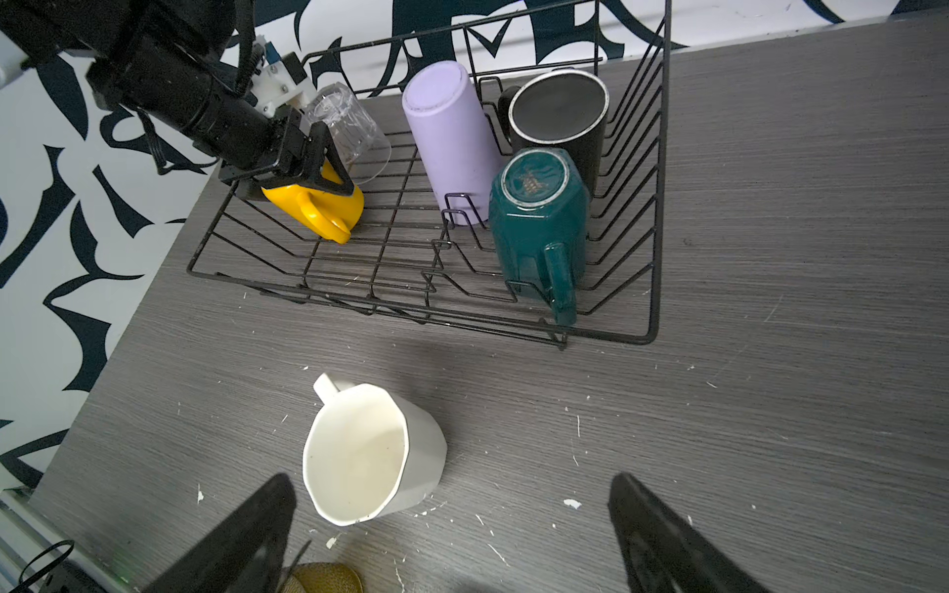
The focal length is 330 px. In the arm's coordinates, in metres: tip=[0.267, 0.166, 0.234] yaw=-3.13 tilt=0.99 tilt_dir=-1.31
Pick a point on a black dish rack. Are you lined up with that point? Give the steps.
Black dish rack: pixel (416, 268)
Where the gripper would land, going straight down: (551, 485)
Error right in the image ≈ -0.130 m
Error up in the image ≈ 0.217 m
Image right, in the arm's axes = (cos(yaw), sin(yaw)) = (cos(-3.13), sin(-3.13)) = (-1.000, -0.012)
Image up, in the arm's axes = (-sin(yaw), cos(yaw)) = (0.012, -1.000)
Move = error right * image right + error up * image up = -0.130 * (-1.000, -0.012) + 0.217 * (0.012, -1.000) = (0.133, -0.215) m
Target = tip + move = (0.267, 0.166) + (0.133, -0.215) = (0.400, -0.049) m
Length of the move = sqrt(0.133^2 + (-0.215)^2) = 0.253 m
Lined up (within 0.02 m)? 0.253 >= 0.02, so no
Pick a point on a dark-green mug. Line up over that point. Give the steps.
Dark-green mug: pixel (539, 190)
Where the gripper would land, going straight down: (551, 485)
Error right in the image ≈ 0.029 m (measured in the arm's xy plane; from this camera angle, the point appears left of the landing spot)
Error up in the image ≈ 0.167 m
Image right, in the arm's axes = (cos(yaw), sin(yaw)) = (cos(-3.13), sin(-3.13)) = (-1.000, -0.012)
Image up, in the arm's axes = (-sin(yaw), cos(yaw)) = (0.012, -1.000)
Move = error right * image right + error up * image up = 0.029 * (-1.000, -0.012) + 0.167 * (0.012, -1.000) = (-0.027, -0.167) m
Target = tip + move = (0.267, 0.166) + (-0.027, -0.167) = (0.240, -0.001) m
Length of the move = sqrt((-0.027)^2 + (-0.167)^2) = 0.169 m
Lined up already (within 0.02 m)? 0.169 >= 0.02, so no
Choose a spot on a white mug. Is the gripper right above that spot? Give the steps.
White mug: pixel (373, 449)
Where the gripper would land, going straight down: (551, 485)
Error right in the image ≈ -0.147 m
Error up in the image ≈ 0.026 m
Image right, in the arm's axes = (cos(yaw), sin(yaw)) = (cos(-3.13), sin(-3.13)) = (-1.000, -0.012)
Image up, in the arm's axes = (-sin(yaw), cos(yaw)) = (0.012, -1.000)
Move = error right * image right + error up * image up = -0.147 * (-1.000, -0.012) + 0.026 * (0.012, -1.000) = (0.147, -0.024) m
Target = tip + move = (0.267, 0.166) + (0.147, -0.024) = (0.414, 0.142) m
Length of the move = sqrt(0.147^2 + (-0.024)^2) = 0.149 m
Lined up (within 0.02 m)? 0.149 >= 0.02, so no
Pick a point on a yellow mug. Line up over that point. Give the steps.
Yellow mug: pixel (327, 213)
Where the gripper would land, going straight down: (551, 485)
Error right in the image ≈ -0.210 m
Error up in the image ≈ 0.259 m
Image right, in the arm's axes = (cos(yaw), sin(yaw)) = (cos(-3.13), sin(-3.13)) = (-1.000, -0.012)
Image up, in the arm's axes = (-sin(yaw), cos(yaw)) = (0.012, -1.000)
Move = error right * image right + error up * image up = -0.210 * (-1.000, -0.012) + 0.259 * (0.012, -1.000) = (0.213, -0.256) m
Target = tip + move = (0.267, 0.166) + (0.213, -0.256) = (0.480, -0.090) m
Length of the move = sqrt(0.213^2 + (-0.256)^2) = 0.333 m
Lined up already (within 0.02 m)? 0.333 >= 0.02, so no
